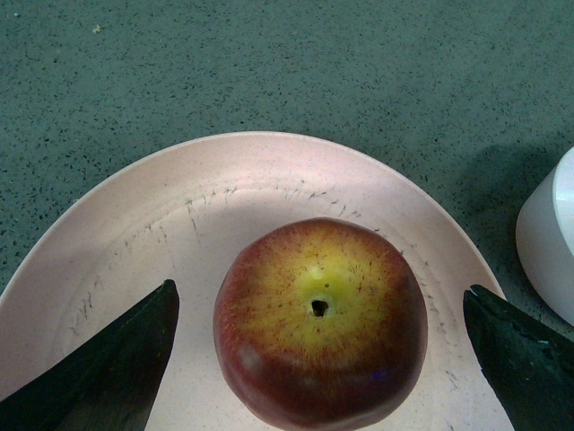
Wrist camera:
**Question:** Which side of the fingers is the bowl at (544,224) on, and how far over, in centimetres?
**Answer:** Looks like 11.9 cm to the right.

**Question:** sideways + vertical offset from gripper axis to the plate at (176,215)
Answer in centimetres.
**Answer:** Go 6.7 cm to the left and 2.2 cm down.

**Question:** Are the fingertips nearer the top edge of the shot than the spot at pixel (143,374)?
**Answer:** Yes.

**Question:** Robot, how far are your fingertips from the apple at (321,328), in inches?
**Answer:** roughly 0.4 in

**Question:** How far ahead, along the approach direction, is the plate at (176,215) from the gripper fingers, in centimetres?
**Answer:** Around 8.7 cm forward.

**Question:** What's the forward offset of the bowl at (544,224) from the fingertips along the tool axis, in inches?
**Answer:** I'd say 2.9 in.

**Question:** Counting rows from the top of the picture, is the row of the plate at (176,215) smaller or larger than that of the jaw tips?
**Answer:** The row number is smaller for the plate at (176,215).

